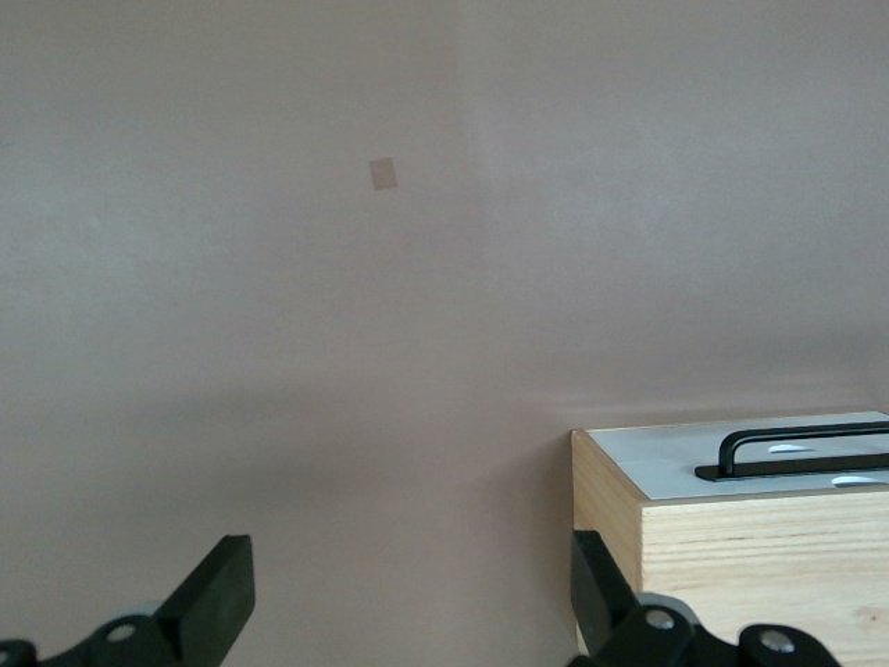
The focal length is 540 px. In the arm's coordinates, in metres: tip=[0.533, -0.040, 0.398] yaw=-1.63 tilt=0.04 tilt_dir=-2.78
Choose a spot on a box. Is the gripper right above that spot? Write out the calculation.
Box: pixel (788, 549)
Going straight down, the gripper lands at: (433, 351)
Error right in the picture ≈ 0.252 m
Error up in the picture ≈ -0.118 m
Picture right, in the arm's axes = (cos(yaw), sin(yaw)) = (cos(-1.63), sin(-1.63)) = (-0.059, -0.998)
Picture up, in the arm's axes = (-sin(yaw), cos(yaw)) = (0.998, -0.059)
Move = error right × picture right + error up × picture up = 0.252 × (-0.059, -0.998) + (-0.118) × (0.998, -0.059) = (-0.133, -0.245) m
Goal = tip + move = (0.533, -0.040) + (-0.133, -0.245) = (0.400, -0.285) m
Length of the move = √((-0.133)² + (-0.245)²) = 0.279 m
Lined up (within 0.02 m)? 0.279 ≥ 0.02, so no
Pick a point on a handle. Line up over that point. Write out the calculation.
Handle: pixel (866, 462)
Going straight down, the gripper lands at: (433, 351)
Error right in the picture ≈ 0.346 m
Error up in the picture ≈ -0.076 m
Picture right, in the arm's axes = (cos(yaw), sin(yaw)) = (cos(-1.63), sin(-1.63)) = (-0.059, -0.998)
Picture up, in the arm's axes = (-sin(yaw), cos(yaw)) = (0.998, -0.059)
Move = error right × picture right + error up × picture up = 0.346 × (-0.059, -0.998) + (-0.076) × (0.998, -0.059) = (-0.096, -0.341) m
Goal = tip + move = (0.533, -0.040) + (-0.096, -0.341) = (0.437, -0.381) m
Length of the move = √((-0.096)² + (-0.341)²) = 0.354 m
Lined up to begin with (within 0.02 m)? 0.354 ≥ 0.02, so no
